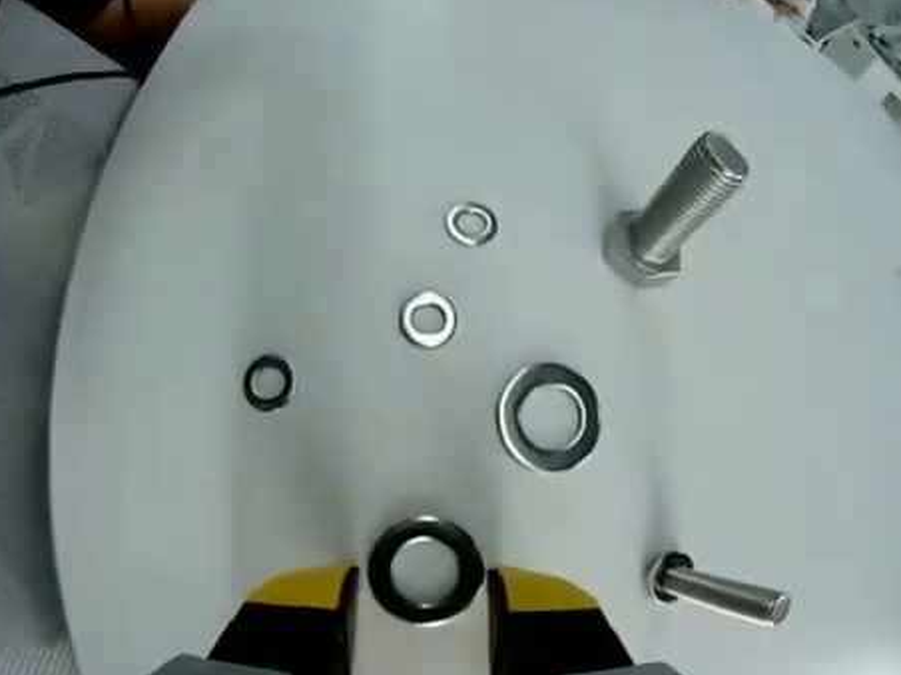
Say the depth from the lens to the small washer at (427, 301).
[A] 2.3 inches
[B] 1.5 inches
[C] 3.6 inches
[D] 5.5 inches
D
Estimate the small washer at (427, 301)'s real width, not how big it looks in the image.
0.7 inches.
